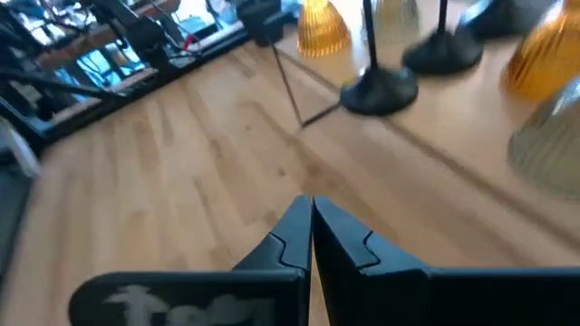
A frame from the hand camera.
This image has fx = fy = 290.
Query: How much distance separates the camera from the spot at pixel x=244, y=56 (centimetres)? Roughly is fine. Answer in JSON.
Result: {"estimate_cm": 74}
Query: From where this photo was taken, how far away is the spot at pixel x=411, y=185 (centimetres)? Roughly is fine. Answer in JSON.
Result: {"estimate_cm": 35}
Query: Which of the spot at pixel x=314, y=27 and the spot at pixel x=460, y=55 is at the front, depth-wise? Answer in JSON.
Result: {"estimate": "spot at pixel x=460, y=55"}
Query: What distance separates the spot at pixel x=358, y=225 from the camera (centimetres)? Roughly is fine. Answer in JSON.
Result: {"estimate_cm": 8}
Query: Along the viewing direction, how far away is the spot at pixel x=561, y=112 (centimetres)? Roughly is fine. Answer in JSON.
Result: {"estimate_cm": 16}
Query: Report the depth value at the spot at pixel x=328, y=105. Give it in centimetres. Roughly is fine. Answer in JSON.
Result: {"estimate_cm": 50}
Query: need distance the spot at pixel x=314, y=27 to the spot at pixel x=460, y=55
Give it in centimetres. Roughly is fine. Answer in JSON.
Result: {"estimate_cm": 16}
